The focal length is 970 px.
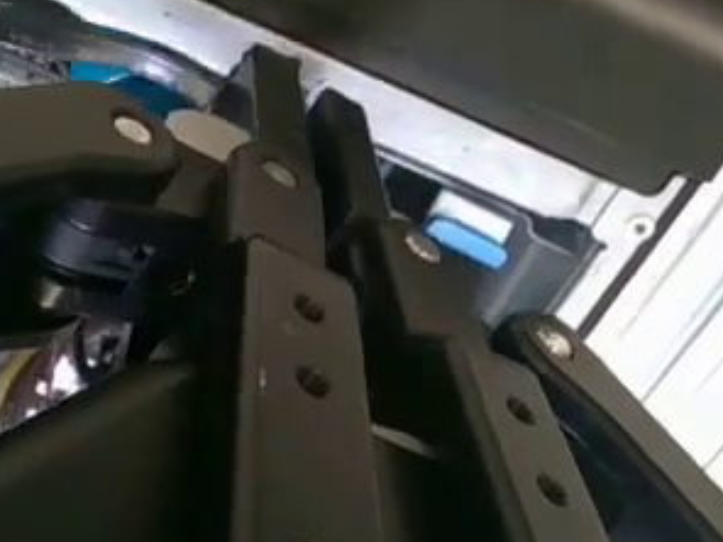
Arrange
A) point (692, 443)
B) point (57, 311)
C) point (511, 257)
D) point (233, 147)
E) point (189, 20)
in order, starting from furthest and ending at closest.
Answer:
point (692, 443) > point (511, 257) > point (189, 20) > point (233, 147) > point (57, 311)

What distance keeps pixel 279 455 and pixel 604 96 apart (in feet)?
0.354

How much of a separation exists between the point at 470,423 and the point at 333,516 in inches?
0.95

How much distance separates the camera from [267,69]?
151 millimetres

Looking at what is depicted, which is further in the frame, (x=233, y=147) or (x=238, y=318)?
(x=233, y=147)

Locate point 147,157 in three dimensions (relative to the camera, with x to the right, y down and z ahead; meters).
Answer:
(-0.025, -0.013, 0.109)

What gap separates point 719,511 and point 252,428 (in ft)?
0.180

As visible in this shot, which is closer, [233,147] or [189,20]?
[233,147]

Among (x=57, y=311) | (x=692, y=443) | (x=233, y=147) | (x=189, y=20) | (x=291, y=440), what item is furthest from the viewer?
(x=692, y=443)

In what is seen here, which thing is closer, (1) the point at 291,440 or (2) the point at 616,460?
(1) the point at 291,440

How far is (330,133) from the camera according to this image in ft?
0.493

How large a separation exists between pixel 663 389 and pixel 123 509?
362 mm

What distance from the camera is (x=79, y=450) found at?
0.250ft

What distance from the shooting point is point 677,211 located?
177 millimetres

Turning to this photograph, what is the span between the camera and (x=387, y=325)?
112mm

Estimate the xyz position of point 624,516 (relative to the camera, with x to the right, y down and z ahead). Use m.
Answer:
(0.028, 0.026, 0.112)

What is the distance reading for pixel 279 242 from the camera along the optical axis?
0.350ft

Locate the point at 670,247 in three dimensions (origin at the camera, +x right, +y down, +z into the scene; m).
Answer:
(0.113, -0.010, 0.371)

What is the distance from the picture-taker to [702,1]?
15.9 centimetres

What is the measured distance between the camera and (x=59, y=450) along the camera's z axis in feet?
0.247

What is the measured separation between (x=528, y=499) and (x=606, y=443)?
0.030 m

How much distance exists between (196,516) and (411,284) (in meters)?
0.049

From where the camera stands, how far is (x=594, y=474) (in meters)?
0.115
